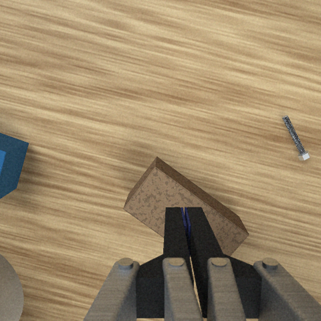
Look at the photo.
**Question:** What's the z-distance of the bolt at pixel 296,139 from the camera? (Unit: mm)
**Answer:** Looks like 218 mm.

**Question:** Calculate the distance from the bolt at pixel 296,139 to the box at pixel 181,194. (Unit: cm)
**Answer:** Just about 8.2 cm.

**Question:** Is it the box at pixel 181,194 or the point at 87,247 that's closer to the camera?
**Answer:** Should be the box at pixel 181,194.

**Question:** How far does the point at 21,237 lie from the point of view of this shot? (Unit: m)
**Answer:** Maybe 0.241 m.

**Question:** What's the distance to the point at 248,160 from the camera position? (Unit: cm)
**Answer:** Estimated at 22.6 cm.

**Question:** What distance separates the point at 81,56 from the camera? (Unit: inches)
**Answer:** Roughly 8.4 in from the viewpoint.

